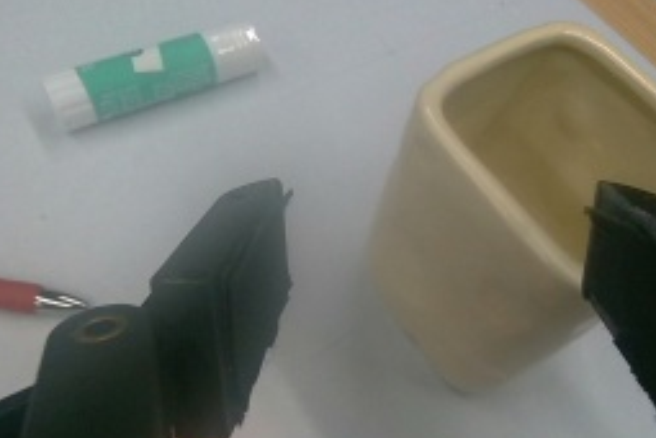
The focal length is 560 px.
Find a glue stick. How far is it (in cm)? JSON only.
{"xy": [135, 81], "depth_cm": 24.6}
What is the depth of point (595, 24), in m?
0.372
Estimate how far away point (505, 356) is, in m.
0.184
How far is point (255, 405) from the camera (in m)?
0.207
